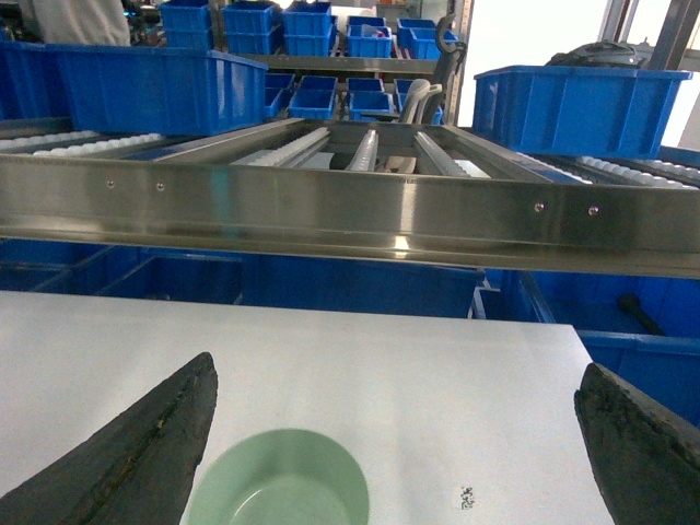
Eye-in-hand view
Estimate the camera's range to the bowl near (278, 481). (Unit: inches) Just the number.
13.5
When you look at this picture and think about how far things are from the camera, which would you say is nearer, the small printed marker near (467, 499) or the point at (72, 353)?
small printed marker near (467, 499)
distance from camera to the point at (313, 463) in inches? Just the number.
13.5
